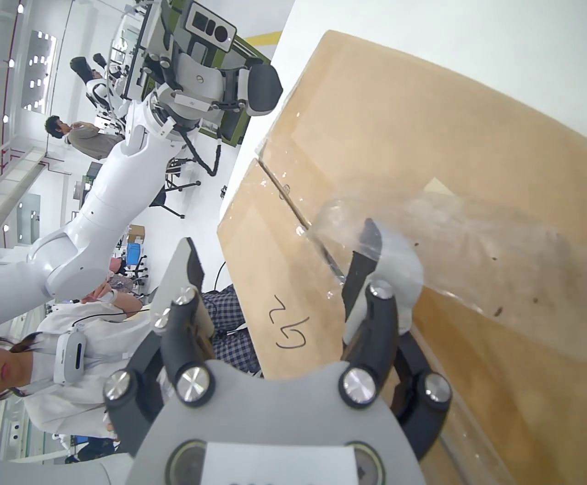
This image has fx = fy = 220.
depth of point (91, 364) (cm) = 68.4
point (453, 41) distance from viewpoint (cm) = 23.1
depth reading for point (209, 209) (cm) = 211.2
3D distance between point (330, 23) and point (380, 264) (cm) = 49.7
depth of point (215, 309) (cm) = 80.6
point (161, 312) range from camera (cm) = 8.2
